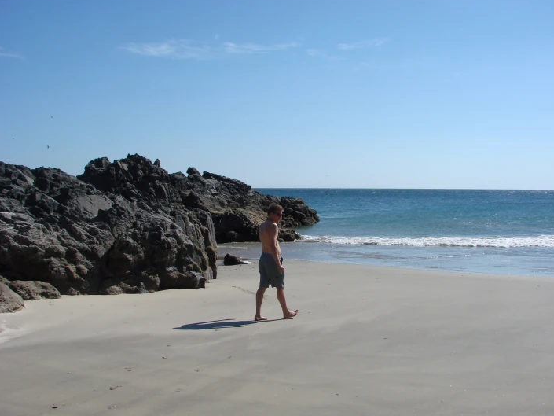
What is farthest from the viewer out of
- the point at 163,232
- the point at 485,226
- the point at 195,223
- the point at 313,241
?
the point at 485,226

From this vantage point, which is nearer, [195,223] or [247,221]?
[195,223]

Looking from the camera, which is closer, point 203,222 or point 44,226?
point 44,226

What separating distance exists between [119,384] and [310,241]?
69.2ft

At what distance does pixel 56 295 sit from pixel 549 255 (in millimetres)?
15258

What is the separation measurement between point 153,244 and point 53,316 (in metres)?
2.52

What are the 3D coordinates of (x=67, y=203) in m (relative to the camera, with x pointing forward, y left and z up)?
(9.93, 3.91, 0.09)

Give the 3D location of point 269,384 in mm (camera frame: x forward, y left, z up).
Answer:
(4079, 54, -1352)

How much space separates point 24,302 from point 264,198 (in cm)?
3304

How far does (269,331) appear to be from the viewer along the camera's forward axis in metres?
5.65

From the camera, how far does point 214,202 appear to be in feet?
107

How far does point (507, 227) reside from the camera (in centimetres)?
3047

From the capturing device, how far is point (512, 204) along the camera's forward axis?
6565 centimetres

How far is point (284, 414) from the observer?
3.57 meters

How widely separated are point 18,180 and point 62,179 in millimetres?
1930

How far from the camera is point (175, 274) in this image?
8.51 meters

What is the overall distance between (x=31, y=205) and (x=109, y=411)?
735cm

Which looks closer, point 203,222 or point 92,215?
point 92,215

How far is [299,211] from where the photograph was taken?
37.9 metres

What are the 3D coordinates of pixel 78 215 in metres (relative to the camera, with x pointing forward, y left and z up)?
(9.28, 3.45, -0.14)

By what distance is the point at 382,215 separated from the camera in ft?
143

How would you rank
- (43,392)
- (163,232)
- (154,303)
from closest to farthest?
(43,392) < (154,303) < (163,232)

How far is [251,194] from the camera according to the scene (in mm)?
37835
